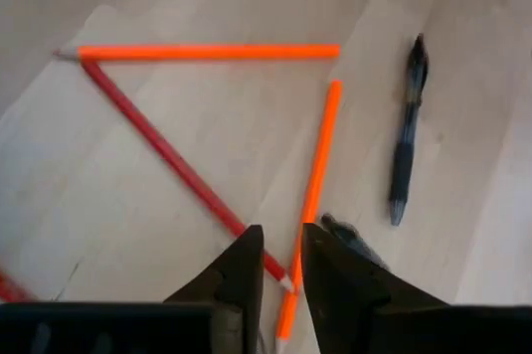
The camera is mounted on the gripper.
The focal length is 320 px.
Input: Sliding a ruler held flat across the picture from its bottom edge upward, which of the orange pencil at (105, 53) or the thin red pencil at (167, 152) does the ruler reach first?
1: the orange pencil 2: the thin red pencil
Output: 2
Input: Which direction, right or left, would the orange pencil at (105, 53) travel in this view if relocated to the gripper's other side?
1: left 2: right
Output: 2
